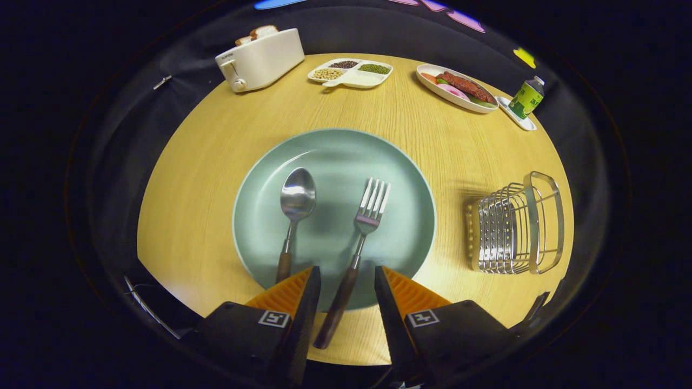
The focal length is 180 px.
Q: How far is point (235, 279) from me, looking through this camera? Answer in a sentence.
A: Measured from the camera, point (235, 279) is 154 millimetres away.
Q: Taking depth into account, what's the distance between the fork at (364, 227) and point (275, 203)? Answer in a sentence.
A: Point (275, 203) lies at a distance from the fork at (364, 227) of about 96 millimetres.
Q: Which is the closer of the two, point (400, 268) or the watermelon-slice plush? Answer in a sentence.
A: I can't see the watermelon-slice plush here.
